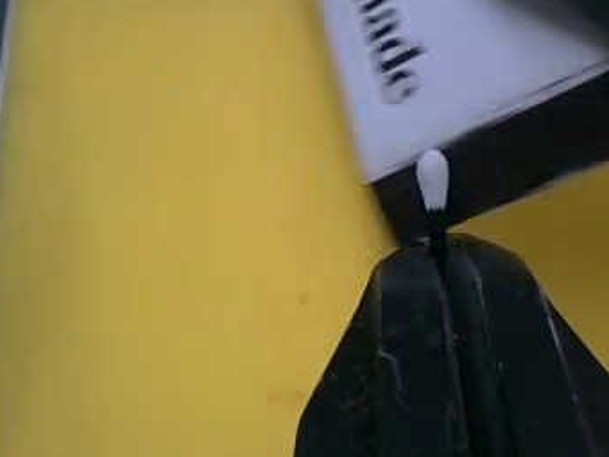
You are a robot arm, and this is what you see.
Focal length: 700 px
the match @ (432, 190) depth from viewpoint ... 11.1 cm
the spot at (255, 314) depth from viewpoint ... 16.3 cm
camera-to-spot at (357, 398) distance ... 6.9 cm
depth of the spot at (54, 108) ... 18.4 cm
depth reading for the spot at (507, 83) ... 10.0 cm
